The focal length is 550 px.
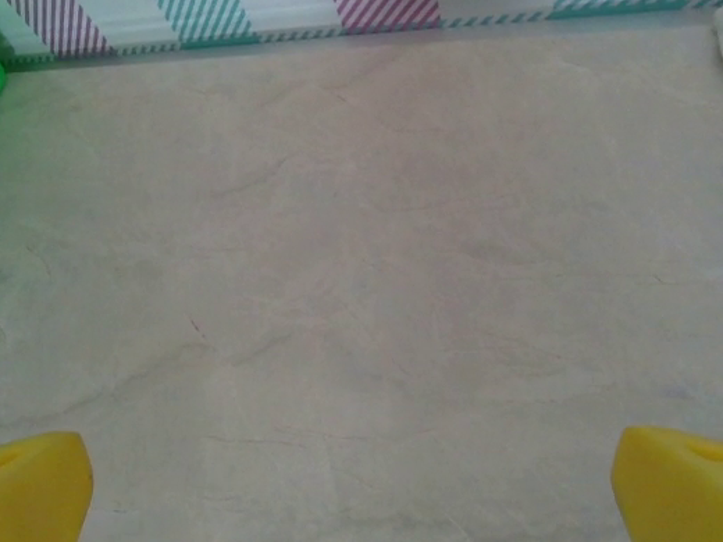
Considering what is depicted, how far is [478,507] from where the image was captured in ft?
0.870

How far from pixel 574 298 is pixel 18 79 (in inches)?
23.39

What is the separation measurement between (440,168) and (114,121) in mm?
309

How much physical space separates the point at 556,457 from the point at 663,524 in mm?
197

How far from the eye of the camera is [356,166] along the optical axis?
38.3 cm

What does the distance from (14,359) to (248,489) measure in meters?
0.214

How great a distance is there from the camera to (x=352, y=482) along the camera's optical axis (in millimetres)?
285

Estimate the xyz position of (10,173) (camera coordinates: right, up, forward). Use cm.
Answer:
(-32.7, 9.1, 49.0)

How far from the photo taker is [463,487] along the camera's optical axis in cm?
27.1

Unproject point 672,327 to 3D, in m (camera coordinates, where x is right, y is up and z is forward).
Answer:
(0.156, -0.028, 0.281)

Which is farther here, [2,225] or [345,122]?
[2,225]

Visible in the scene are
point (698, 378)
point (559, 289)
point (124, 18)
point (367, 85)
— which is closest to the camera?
point (698, 378)

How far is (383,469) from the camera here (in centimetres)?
28.5

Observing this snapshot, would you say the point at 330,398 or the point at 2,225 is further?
the point at 2,225

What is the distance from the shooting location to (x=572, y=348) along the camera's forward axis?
28.9cm

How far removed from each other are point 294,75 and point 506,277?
0.252 meters

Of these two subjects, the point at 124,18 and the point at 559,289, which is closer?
the point at 559,289

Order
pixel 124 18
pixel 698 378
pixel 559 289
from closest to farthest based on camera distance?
pixel 698 378 → pixel 559 289 → pixel 124 18

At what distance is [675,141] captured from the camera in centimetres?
32.8

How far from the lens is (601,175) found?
0.330 metres

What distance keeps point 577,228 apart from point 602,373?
0.280 feet

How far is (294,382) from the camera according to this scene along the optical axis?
0.319 metres

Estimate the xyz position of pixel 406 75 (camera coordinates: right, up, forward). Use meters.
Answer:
(0.034, 0.149, 0.412)
